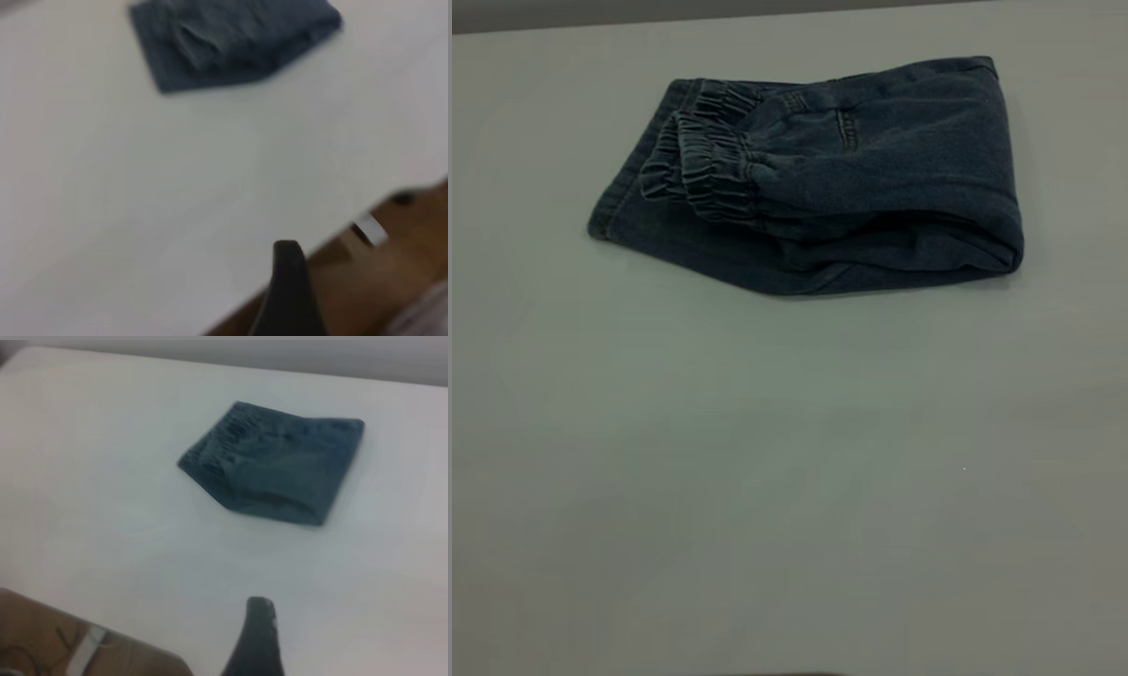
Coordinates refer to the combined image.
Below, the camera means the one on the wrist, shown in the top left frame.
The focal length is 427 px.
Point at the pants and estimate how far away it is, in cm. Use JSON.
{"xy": [231, 41], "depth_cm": 59.4}
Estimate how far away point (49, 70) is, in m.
0.61
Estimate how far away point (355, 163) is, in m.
0.53
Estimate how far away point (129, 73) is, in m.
0.61
